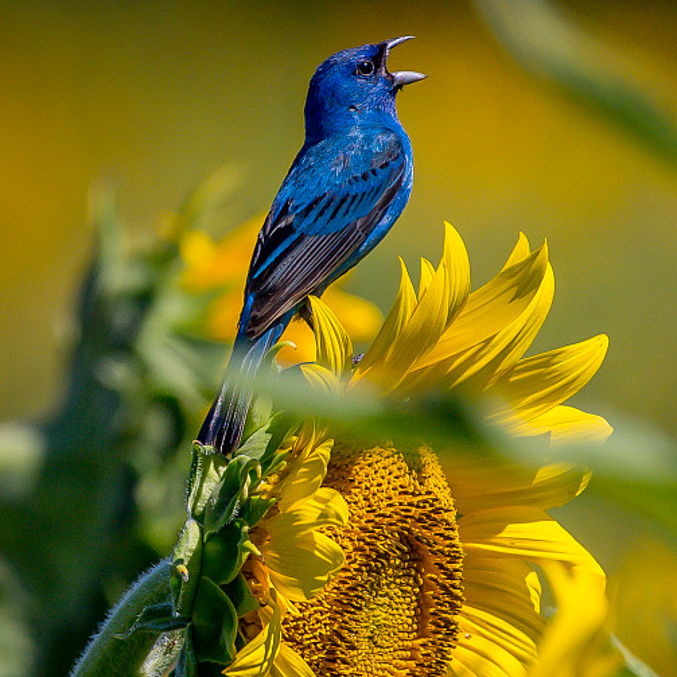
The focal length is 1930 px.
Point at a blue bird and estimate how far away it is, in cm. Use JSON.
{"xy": [319, 213], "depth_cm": 57.6}
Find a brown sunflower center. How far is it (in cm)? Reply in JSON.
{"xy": [378, 617], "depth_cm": 51.0}
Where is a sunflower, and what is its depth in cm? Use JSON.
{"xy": [386, 592], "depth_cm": 51.4}
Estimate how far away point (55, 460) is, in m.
0.701
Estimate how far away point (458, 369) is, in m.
0.520
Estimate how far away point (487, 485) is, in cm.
53.8
